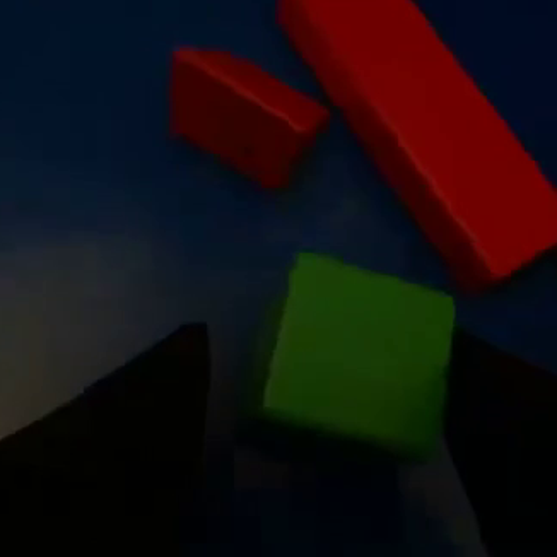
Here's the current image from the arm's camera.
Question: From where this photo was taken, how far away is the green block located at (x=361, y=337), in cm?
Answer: 9.3 centimetres

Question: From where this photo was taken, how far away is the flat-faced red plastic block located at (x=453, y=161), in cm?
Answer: 12.4 centimetres

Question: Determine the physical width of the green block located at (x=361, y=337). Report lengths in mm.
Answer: 30 millimetres

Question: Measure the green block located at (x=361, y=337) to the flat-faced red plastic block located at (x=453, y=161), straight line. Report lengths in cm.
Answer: 5.3 centimetres

